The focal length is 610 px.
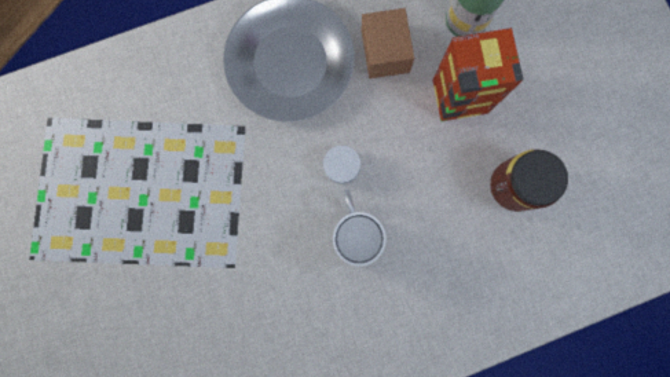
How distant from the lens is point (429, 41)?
0.925m

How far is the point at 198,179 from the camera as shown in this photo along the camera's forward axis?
922 millimetres

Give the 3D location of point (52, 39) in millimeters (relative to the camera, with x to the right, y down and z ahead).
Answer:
(-864, -461, 1893)

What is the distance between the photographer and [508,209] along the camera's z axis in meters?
0.891

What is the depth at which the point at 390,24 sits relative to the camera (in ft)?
2.788

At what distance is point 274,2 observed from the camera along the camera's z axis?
916 mm

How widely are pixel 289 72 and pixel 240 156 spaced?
14.7 centimetres

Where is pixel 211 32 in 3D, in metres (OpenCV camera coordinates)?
(-0.191, -0.242, 0.939)

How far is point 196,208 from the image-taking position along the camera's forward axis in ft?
3.015

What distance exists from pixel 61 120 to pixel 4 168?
10.6 centimetres

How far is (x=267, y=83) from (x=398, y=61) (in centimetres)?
20.8

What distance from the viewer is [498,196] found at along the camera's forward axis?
86.4 cm

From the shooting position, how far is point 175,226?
91.8 cm

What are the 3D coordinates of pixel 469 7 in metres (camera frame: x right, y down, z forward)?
(0.182, -0.246, 0.803)

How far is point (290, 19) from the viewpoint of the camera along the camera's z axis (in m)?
0.928
